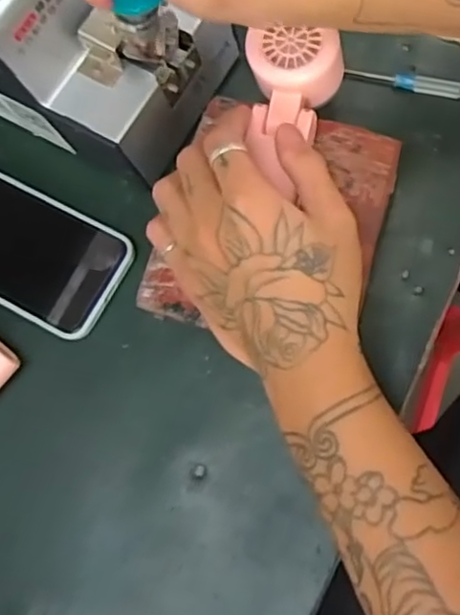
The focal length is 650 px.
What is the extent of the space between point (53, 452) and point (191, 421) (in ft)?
0.284

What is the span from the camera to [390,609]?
318 mm

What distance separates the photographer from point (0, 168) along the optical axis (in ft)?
1.545

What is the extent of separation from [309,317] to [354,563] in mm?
118

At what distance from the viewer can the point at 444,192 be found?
453 millimetres

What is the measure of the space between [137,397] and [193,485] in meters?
0.063

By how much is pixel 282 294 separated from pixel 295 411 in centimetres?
5.9

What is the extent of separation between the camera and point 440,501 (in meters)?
0.322

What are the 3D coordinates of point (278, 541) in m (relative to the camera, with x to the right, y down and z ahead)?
(0.031, 0.131, 0.407)

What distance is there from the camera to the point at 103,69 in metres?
0.388

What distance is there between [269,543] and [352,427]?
117 millimetres

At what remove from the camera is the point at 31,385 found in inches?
17.57

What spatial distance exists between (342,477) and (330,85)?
0.756ft

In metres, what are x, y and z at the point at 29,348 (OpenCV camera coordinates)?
(-0.125, 0.021, 0.448)

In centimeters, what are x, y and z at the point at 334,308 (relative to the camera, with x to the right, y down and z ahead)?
(5.5, -0.1, 33.6)

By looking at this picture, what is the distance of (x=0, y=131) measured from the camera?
47.7cm

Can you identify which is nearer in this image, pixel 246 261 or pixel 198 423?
pixel 246 261

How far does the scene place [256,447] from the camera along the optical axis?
0.417m

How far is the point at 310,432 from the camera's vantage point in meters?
0.338
